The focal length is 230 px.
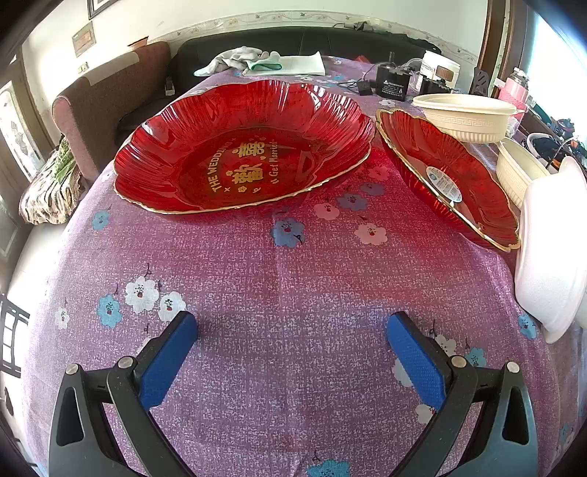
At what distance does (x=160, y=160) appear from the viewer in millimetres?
163

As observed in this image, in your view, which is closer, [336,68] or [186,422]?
[186,422]

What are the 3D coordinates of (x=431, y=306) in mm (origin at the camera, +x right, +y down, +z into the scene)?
(83, 36, 113)

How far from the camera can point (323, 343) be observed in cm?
10.5

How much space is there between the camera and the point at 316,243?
13.8 cm

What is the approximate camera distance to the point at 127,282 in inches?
4.64

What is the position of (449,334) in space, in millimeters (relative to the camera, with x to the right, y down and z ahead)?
(93, 52, 103)

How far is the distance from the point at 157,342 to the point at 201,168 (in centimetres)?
15.4

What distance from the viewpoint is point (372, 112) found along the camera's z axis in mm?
252

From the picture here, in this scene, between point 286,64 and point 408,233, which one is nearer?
point 408,233

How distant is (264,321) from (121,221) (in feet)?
0.468

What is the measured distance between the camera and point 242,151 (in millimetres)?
192

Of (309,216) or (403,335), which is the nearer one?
(403,335)

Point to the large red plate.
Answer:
(242, 147)

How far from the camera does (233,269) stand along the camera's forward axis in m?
0.127

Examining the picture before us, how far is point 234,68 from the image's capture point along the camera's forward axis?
1.249 ft

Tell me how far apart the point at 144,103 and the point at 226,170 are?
1388 mm

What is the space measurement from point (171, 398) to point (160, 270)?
0.078 m
